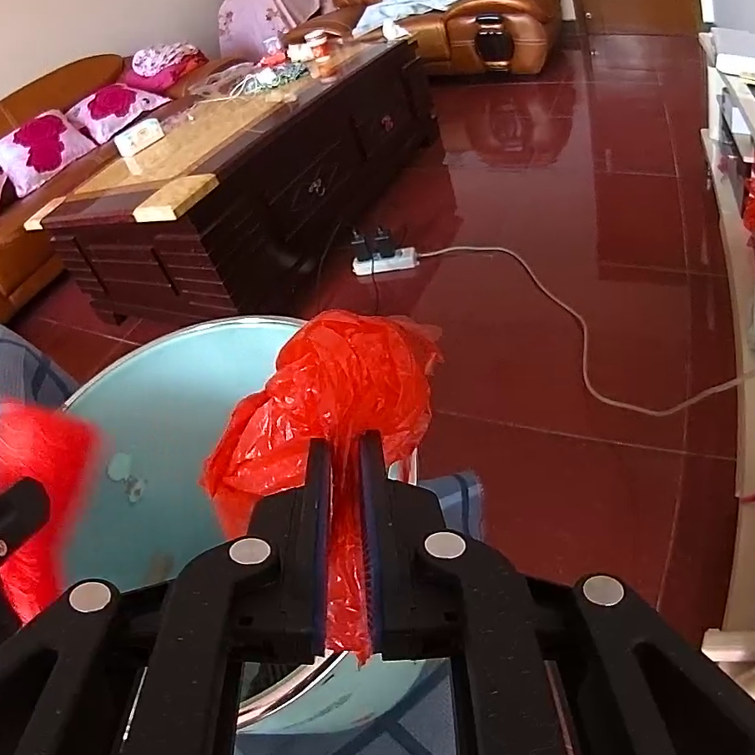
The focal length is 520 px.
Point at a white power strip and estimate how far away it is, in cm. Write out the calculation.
Location: (405, 258)
Edges: (353, 268), (417, 256)
Size in the image = √((417 − 353)² + (268 − 256)²) = 65 px
True size ≈ 17.0 cm
Depth = focal length × true size ÷ size in the image = 520 × 17.0 ÷ 65 = 136.0 cm
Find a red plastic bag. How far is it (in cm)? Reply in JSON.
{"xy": [349, 374], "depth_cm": 12.7}
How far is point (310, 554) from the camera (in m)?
0.080
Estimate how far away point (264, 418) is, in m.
0.130
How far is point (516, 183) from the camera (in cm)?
150.7
